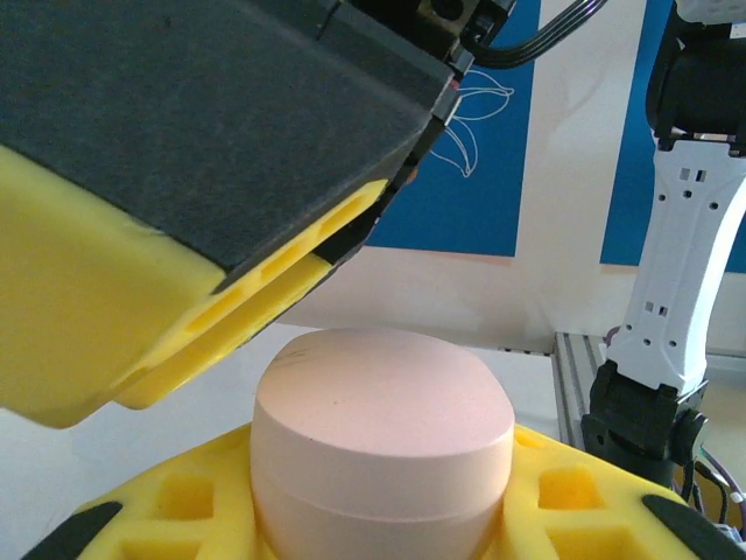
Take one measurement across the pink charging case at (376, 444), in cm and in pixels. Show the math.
Physical size ≈ 3.9 cm
Edge pixels: (251, 444), (512, 444)
Apparent size = 512 - 251 = 261 px
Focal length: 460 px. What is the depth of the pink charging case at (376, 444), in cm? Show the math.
Distance from the camera = focal length · physical size / apparent size = 460 · 3.9 / 261 = 6.9 cm
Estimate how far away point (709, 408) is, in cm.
59.0
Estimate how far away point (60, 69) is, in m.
0.05
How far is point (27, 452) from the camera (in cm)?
52.5
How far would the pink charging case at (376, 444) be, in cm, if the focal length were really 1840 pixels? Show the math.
Distance from the camera = focal length · physical size / apparent size = 1840 · 3.9 / 261 = 27.5 cm
